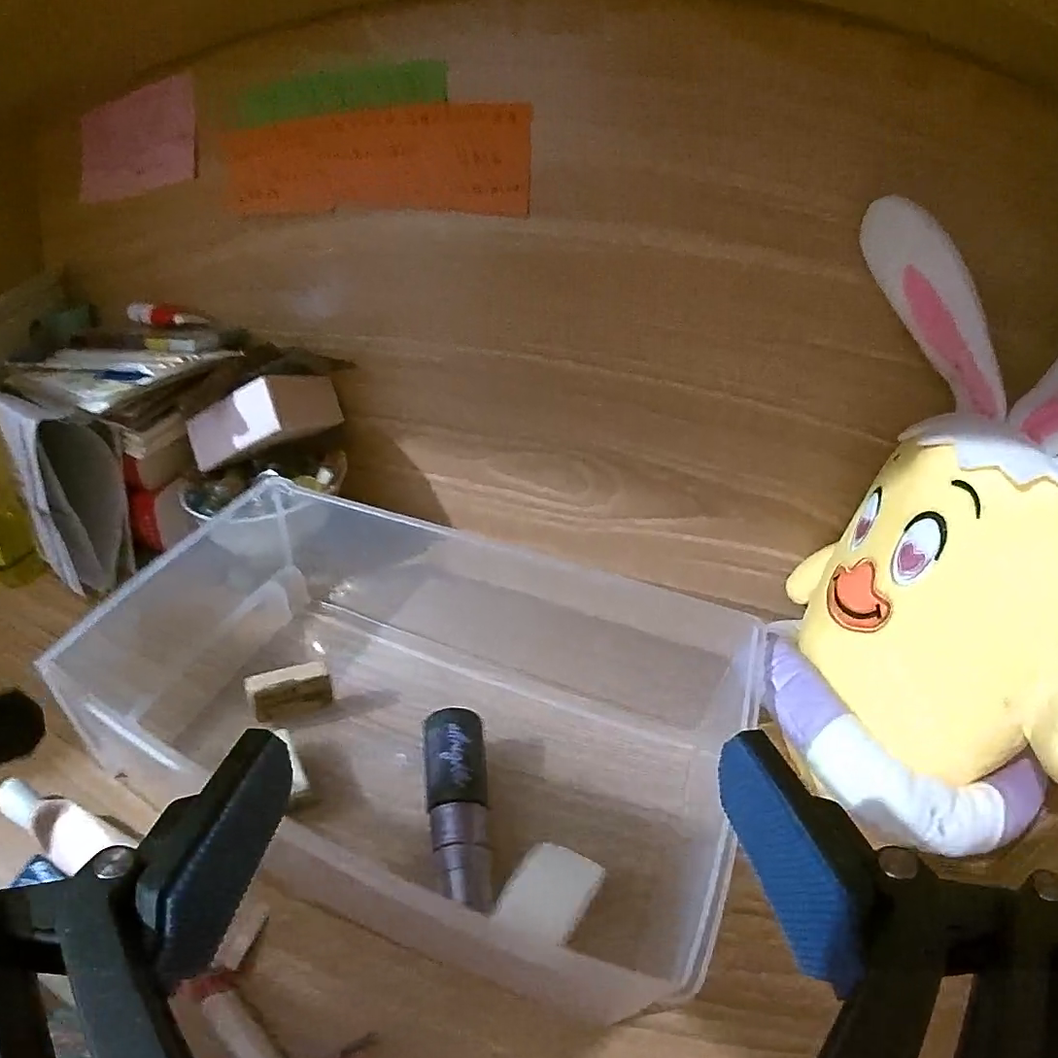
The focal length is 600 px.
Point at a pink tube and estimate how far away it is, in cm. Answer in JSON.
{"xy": [56, 821], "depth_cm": 19.9}
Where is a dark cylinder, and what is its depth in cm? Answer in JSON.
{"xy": [453, 771], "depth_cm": 22.5}
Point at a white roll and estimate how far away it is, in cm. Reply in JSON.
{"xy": [550, 894], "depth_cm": 18.0}
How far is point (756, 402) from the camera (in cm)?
28.6
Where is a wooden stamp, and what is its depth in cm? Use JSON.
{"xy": [287, 693], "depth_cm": 26.1}
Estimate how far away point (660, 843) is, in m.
0.23
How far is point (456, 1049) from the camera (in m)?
0.16
